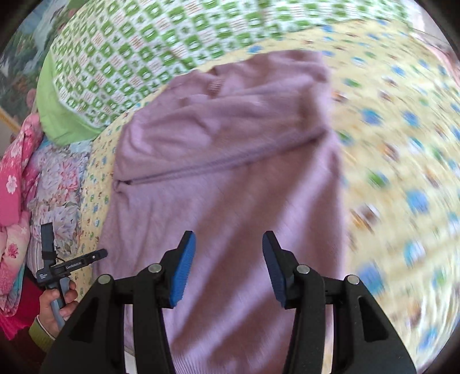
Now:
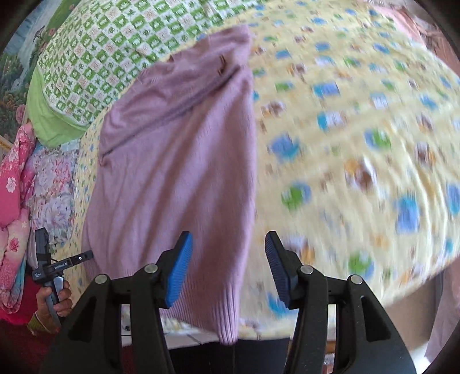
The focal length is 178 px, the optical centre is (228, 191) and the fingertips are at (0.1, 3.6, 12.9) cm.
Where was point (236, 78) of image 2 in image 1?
[323, 147]
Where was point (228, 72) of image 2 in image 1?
[310, 131]
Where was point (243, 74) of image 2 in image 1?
[331, 142]
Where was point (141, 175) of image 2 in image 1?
[173, 236]
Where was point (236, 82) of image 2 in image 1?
[324, 154]
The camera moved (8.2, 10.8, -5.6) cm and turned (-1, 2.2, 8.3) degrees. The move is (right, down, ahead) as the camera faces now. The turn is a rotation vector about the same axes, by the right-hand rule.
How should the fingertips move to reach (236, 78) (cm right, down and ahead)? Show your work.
Same point in image 1: (323, 147)
Lens distortion: too large to triangulate
Depth ≈ 24.1 cm
Right of the camera ≈ 1.2 cm
Down from the camera ≈ -17.7 cm
Offset = (right, down, depth) - fingertips = (1.2, -17.7, 24.1) - (0.1, 3.6, 12.9) = (1.1, -21.3, 11.2) cm
Between the fingers? no
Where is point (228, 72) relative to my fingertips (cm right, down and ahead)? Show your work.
Same point in image 1: (310, 131)
Lens distortion: too large to triangulate
Depth ≈ 24.7 cm
Right of the camera ≈ -0.1 cm
Down from the camera ≈ -19.5 cm
Offset = (right, down, depth) - fingertips = (-0.1, -19.5, 24.7) - (0.1, 3.6, 12.9) = (-0.2, -23.1, 11.8) cm
Between the fingers? no
